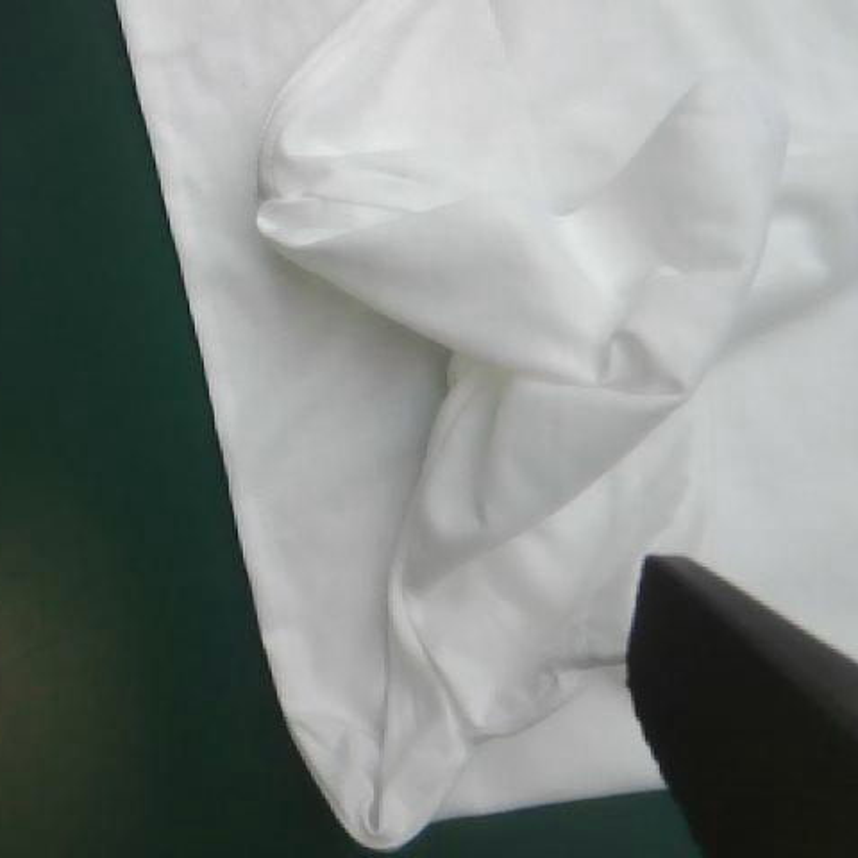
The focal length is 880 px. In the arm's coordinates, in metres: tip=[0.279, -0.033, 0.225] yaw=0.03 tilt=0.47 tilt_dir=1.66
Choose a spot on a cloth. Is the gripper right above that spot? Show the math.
Cloth: pixel (533, 267)
Spot straight below the gripper: (332, 539)
Offset right in the image ≈ 0.056 m
Offset up in the image ≈ 0.073 m
Image right, in the arm's axes = (cos(yaw), sin(yaw)) = (cos(0.03), sin(0.03)) = (1.000, 0.030)
Image up, in the arm's axes = (-sin(yaw), cos(yaw)) = (-0.030, 1.000)
Move = offset right × image right + offset up × image up = 0.056 × (1.000, 0.030) + 0.073 × (-0.030, 1.000) = (0.054, 0.075) m
Goal = tip + move = (0.279, -0.033) + (0.054, 0.075) = (0.333, 0.042) m
Length of the move = √(0.054² + 0.075²) = 0.092 m
Lined up (within 0.02 m)? 0.092 ≥ 0.02, so no
